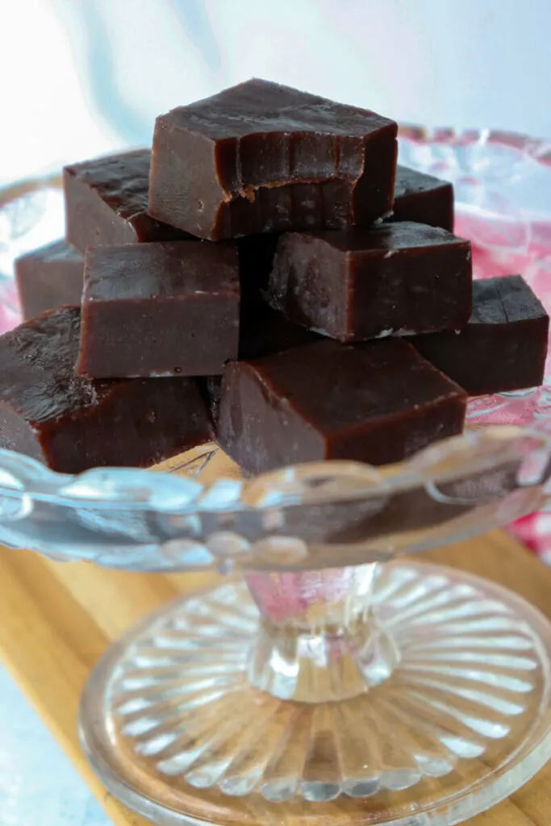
In the real world, the longest dimension of the chocolate fudge square at 336,406 is about 37 mm.
From the image, the width of the glass pedestal stem at 319,634 is estimated at 26 mm.
Seen from the camera, of the chocolate fudge square at 336,406 and the glass pedestal stem at 319,634 the further one is the glass pedestal stem.
